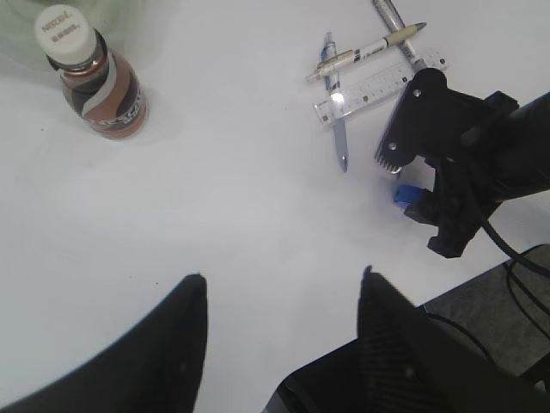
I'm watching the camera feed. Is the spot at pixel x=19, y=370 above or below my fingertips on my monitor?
below

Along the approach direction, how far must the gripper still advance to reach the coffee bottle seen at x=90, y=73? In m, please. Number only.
0.189

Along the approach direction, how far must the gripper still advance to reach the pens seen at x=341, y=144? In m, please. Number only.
0.324

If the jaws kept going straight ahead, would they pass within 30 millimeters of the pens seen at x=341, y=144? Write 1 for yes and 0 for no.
0

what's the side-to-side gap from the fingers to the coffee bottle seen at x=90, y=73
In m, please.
0.126 to the left

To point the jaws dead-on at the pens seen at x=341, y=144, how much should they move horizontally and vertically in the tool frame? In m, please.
0.063 to the right / 0.038 down

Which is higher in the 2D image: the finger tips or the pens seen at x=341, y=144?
the pens seen at x=341, y=144

